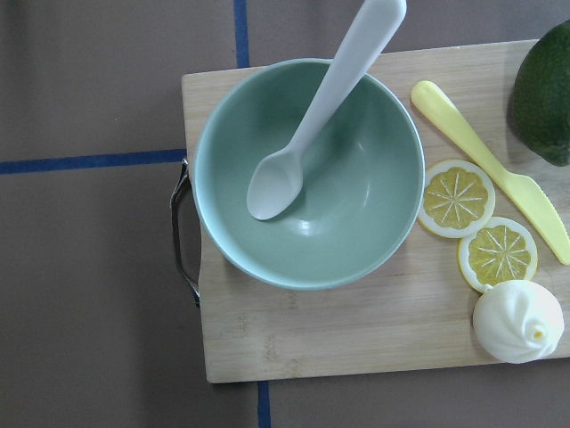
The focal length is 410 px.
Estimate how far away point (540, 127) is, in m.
0.27
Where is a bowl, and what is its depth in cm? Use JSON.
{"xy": [353, 213], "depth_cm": 28.2}
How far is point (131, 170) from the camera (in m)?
0.33
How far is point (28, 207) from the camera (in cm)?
33.7
